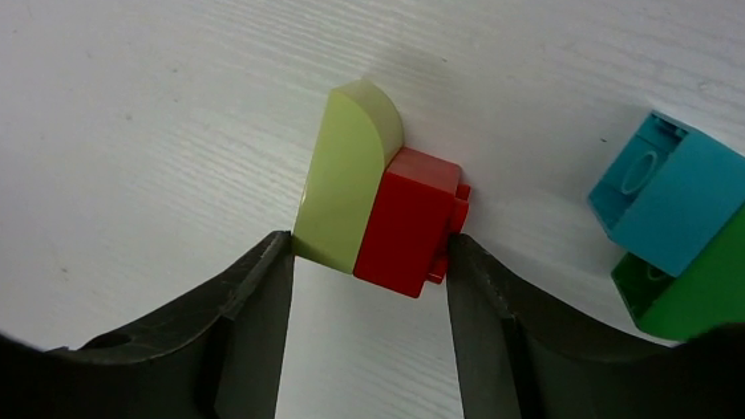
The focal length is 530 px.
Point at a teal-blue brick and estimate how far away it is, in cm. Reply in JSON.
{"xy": [675, 186], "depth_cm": 11.7}
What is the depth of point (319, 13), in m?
0.16
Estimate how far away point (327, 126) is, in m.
0.13
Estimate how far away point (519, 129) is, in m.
0.15
